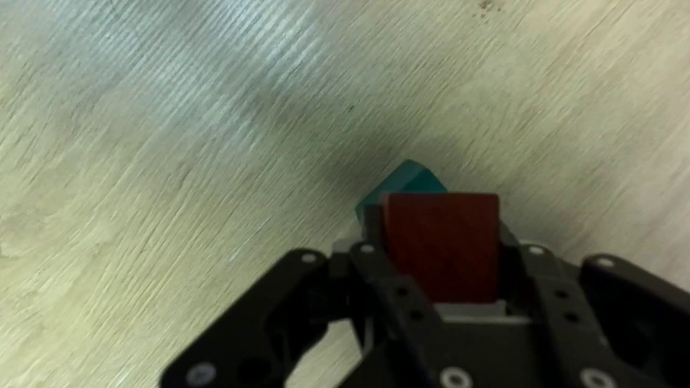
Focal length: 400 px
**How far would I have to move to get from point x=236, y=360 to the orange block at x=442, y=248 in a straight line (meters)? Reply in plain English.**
roughly 0.08 m

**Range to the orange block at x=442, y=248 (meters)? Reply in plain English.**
Roughly 0.14 m.

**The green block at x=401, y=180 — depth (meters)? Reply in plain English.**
Around 0.24 m.

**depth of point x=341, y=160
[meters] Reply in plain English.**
Looks like 0.26 m.

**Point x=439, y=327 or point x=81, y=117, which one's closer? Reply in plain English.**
Point x=439, y=327 sits closer.

